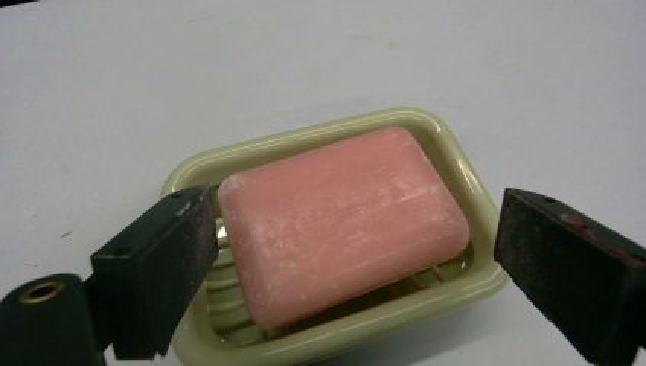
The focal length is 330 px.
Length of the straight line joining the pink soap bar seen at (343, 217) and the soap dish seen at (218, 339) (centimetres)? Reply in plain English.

Measured in 3D, the distance from the pink soap bar seen at (343, 217) to the soap dish seen at (218, 339) is 6.0 centimetres.

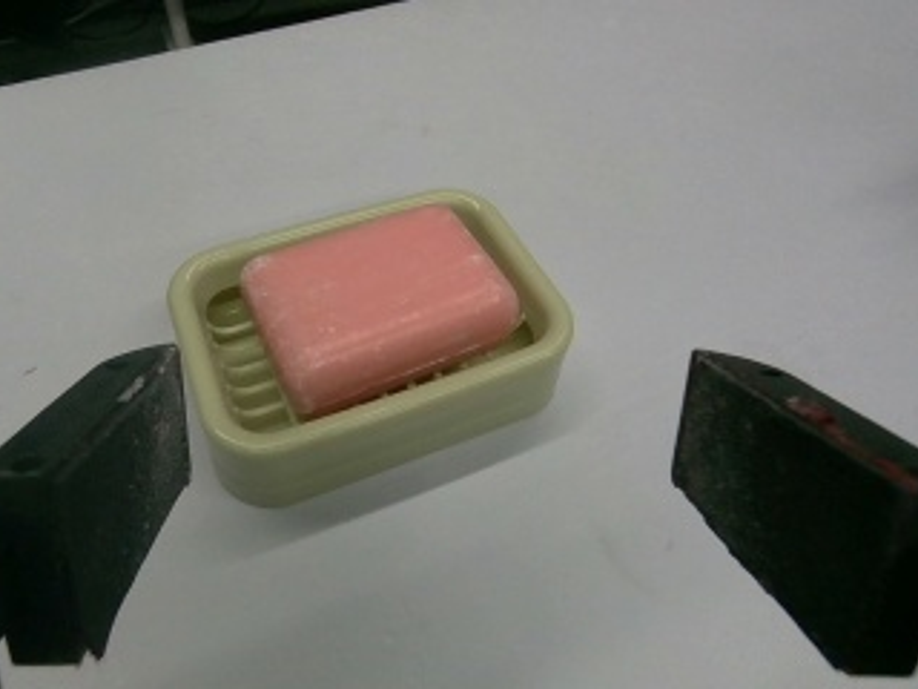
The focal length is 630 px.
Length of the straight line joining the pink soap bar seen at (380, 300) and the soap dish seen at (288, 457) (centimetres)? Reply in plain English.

Measured in 3D, the distance from the pink soap bar seen at (380, 300) to the soap dish seen at (288, 457) is 5.4 centimetres.

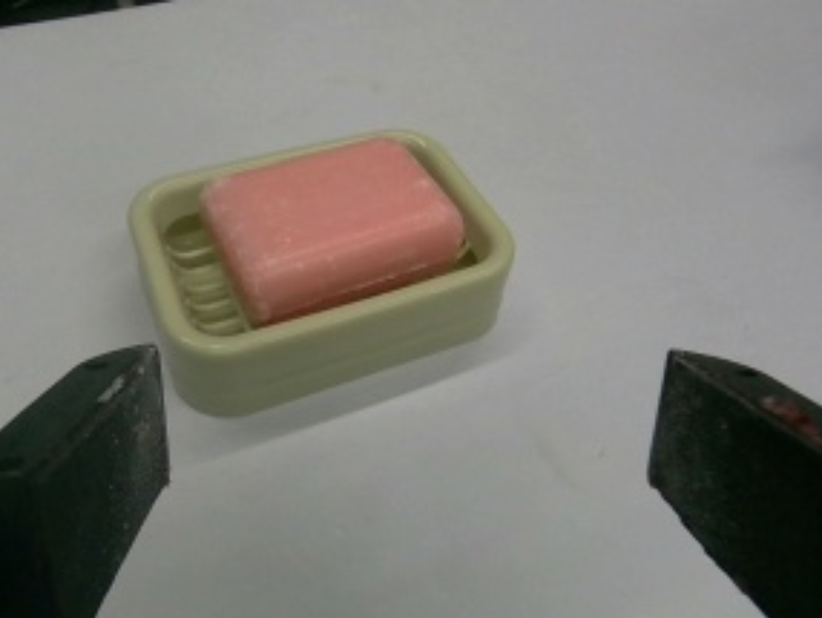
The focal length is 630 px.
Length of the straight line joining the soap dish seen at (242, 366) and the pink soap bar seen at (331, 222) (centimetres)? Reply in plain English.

Measured in 3D, the distance from the soap dish seen at (242, 366) to the pink soap bar seen at (331, 222) is 5.3 centimetres.

